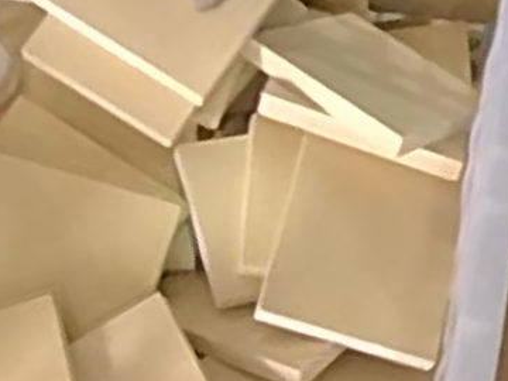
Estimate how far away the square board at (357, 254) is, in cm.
47.2
